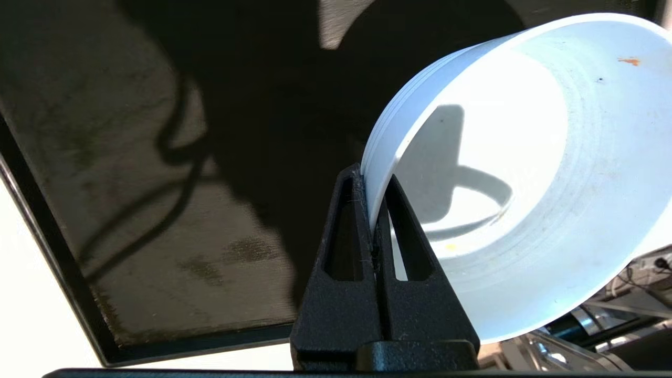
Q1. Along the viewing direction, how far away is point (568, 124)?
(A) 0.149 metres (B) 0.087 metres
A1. A

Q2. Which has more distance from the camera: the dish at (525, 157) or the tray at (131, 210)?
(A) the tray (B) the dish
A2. A

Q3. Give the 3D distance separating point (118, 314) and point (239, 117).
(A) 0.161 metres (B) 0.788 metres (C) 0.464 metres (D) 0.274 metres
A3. A

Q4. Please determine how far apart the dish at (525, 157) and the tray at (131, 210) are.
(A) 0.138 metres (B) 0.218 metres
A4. B

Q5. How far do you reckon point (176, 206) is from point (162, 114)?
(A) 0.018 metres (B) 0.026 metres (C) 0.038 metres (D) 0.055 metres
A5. D

